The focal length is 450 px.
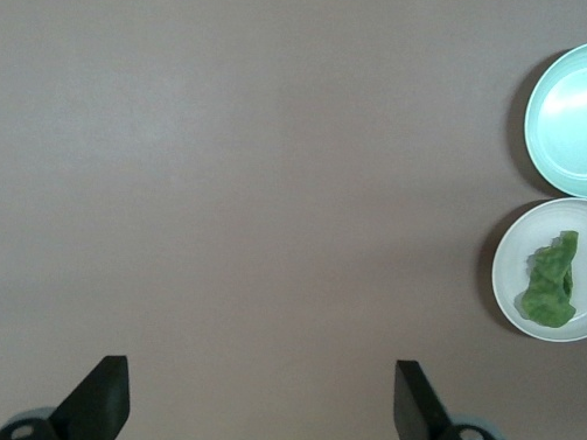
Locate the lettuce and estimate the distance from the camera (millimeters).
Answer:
(550, 284), 594 millimeters

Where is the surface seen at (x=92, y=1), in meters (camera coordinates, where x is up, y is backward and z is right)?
(0.280, -0.569, -0.258)

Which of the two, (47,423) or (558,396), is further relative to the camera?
(558,396)

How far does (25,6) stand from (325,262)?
0.514 meters

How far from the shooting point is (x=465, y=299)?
0.632 m

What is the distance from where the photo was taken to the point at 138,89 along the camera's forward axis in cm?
58.7

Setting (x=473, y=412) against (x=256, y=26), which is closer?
(x=256, y=26)

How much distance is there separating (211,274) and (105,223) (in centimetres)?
16.1

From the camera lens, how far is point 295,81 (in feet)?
1.919

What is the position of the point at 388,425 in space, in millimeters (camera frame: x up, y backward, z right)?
(-299, -663, 138)

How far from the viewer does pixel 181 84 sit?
1.922 feet

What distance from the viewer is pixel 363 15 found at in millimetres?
572

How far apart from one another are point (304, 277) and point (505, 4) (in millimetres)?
442

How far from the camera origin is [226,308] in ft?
2.084

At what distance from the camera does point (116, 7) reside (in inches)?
22.44

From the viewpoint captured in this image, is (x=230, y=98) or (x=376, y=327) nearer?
(x=230, y=98)

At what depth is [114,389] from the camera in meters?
0.142

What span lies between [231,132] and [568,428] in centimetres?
64.5
